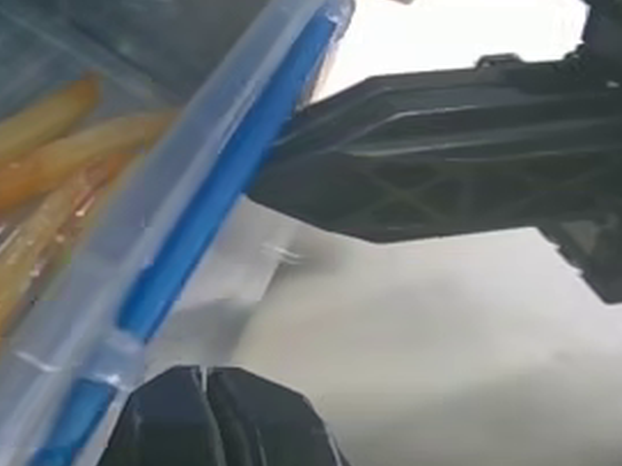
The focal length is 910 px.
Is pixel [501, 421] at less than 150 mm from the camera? Nope
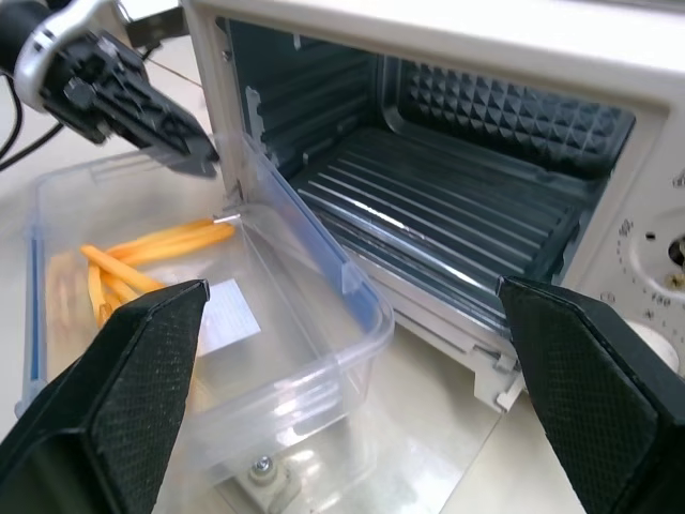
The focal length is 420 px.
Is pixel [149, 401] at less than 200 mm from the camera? Yep
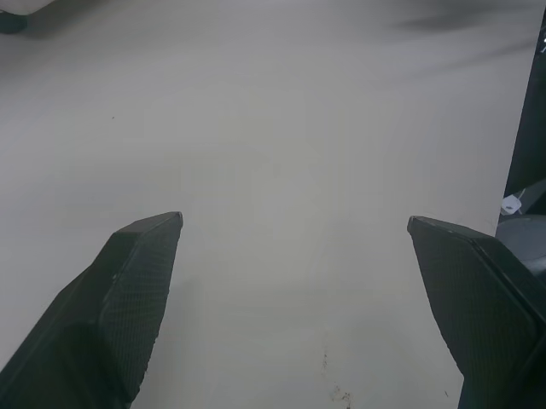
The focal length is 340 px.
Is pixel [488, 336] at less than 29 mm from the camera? Nope
